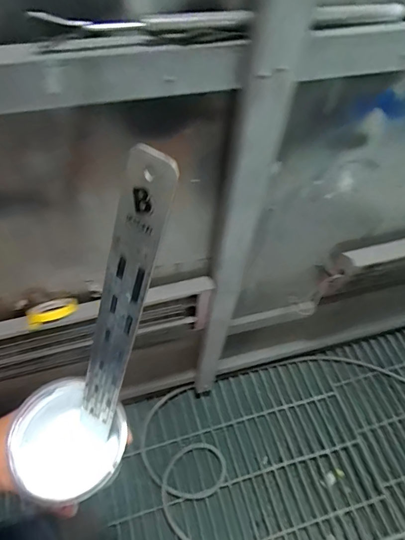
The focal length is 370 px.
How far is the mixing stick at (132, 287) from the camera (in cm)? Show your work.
Opposite edges: (158, 150), (91, 416)
Actual size ≈ 18.2 cm
Size in pixels = √((158 - 91)² + (416 - 150)²) = 274 px
Distance = focal length × actual size / size in pixels = 370 × 18.2 / 274 = 24.6 cm
